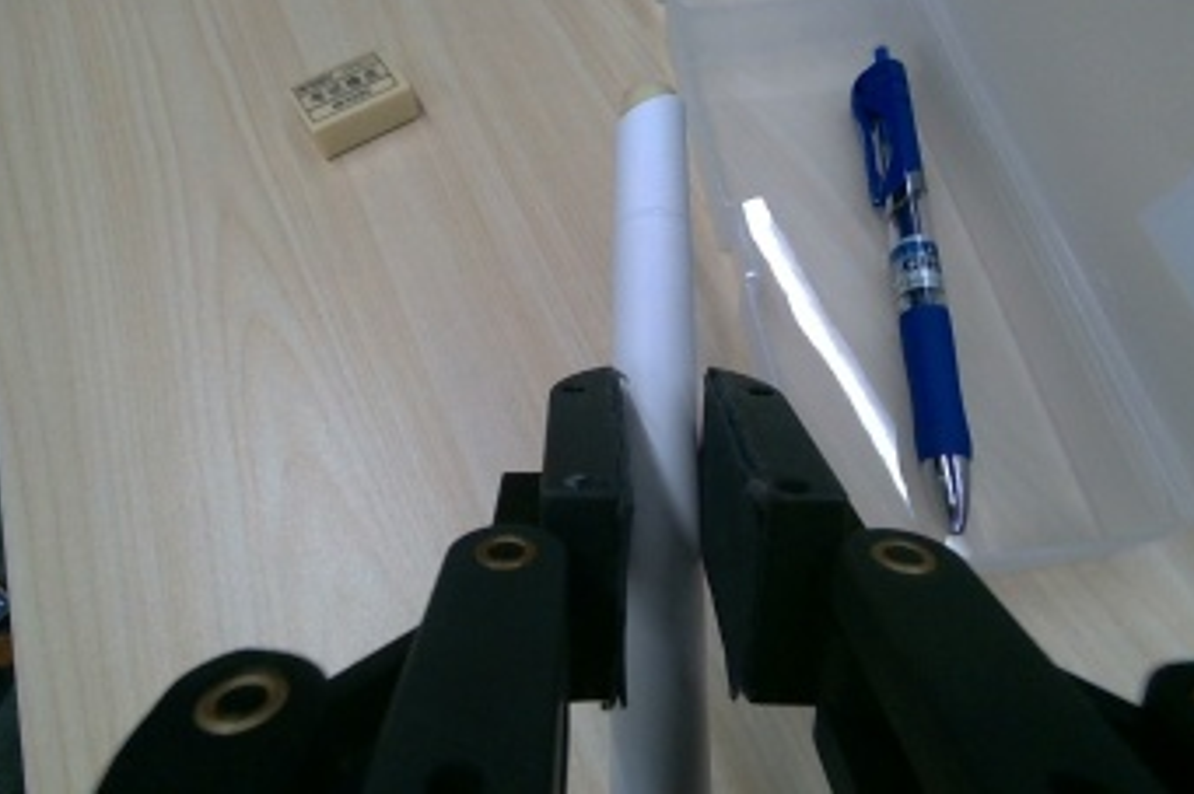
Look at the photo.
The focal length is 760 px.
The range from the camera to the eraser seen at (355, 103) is 0.223 m.
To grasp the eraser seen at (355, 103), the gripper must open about 0.032 m.
